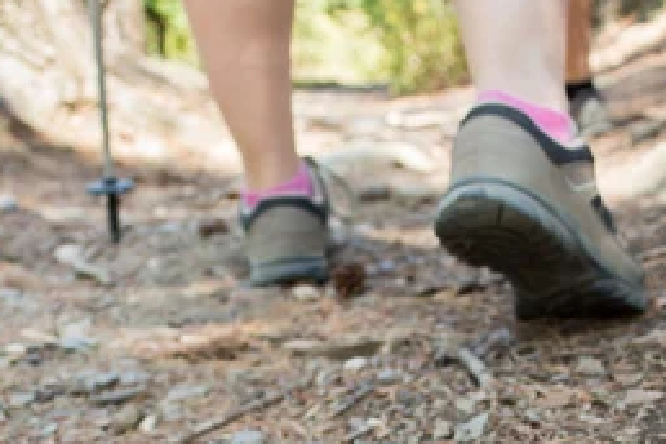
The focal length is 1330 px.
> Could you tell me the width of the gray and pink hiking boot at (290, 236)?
11cm
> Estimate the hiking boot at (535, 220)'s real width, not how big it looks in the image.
9cm
